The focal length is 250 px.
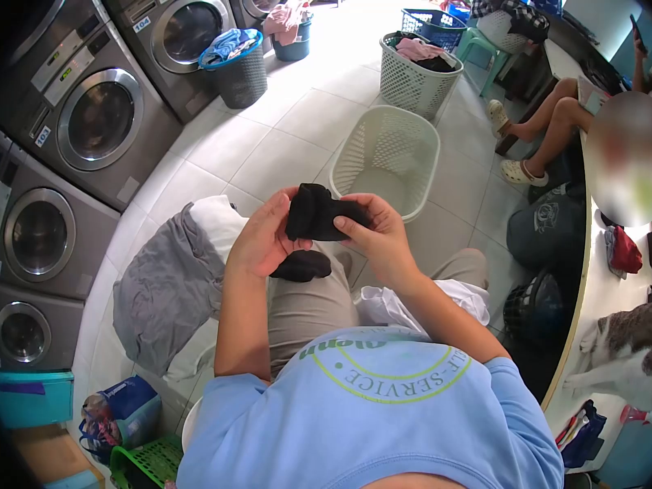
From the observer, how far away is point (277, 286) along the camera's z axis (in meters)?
0.528

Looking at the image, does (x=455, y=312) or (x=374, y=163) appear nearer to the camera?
(x=455, y=312)

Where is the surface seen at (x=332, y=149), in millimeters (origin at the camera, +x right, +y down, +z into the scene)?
(29, -488, 1223)

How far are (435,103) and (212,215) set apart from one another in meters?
1.164

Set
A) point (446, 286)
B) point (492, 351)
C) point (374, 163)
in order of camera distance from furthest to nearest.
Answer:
point (374, 163) > point (446, 286) > point (492, 351)

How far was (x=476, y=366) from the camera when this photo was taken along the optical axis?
235 millimetres

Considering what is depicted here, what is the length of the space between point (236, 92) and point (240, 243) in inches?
49.12

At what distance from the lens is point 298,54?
1.320 meters

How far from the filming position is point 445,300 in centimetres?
29.9

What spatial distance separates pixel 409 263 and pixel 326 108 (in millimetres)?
1215

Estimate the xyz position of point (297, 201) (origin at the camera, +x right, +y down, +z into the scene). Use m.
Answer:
(-0.037, -0.054, 0.313)

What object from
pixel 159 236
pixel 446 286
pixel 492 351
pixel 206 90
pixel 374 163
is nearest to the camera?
pixel 492 351

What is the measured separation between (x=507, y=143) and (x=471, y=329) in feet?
4.385

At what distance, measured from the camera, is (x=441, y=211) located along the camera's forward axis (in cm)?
113.5

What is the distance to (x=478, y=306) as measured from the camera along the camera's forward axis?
1.516 ft

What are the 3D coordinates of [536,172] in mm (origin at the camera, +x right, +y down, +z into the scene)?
(913, -322, 768)

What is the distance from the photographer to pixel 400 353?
26.8cm

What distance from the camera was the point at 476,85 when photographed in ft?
4.339

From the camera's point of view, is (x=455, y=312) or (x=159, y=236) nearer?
(x=455, y=312)

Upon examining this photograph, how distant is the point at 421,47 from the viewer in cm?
82.1

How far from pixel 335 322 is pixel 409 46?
122.7 cm

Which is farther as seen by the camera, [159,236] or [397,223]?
[159,236]

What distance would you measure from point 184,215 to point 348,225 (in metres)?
0.560
